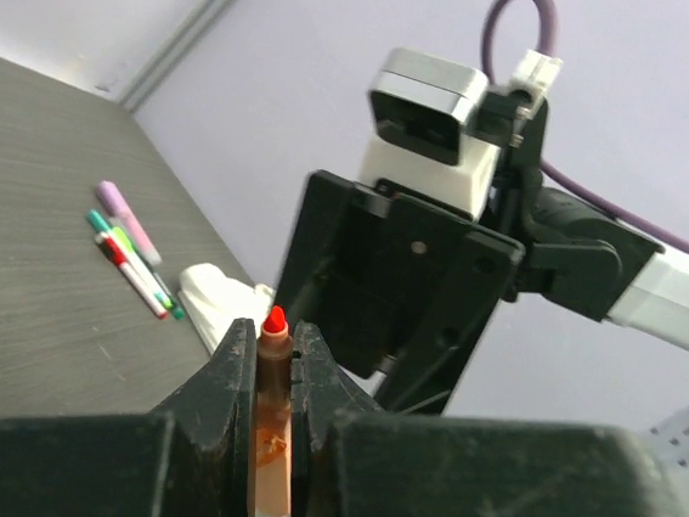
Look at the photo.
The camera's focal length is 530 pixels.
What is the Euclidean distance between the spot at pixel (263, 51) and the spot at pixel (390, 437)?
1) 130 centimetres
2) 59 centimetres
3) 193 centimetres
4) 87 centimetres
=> 4)
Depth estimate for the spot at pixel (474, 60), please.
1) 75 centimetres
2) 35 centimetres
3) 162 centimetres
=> 1)
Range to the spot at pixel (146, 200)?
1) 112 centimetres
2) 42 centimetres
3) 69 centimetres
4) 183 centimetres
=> 3)
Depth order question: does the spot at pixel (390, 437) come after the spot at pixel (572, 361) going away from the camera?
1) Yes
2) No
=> 2)
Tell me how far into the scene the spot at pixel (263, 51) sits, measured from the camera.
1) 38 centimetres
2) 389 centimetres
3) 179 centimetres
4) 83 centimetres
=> 4)
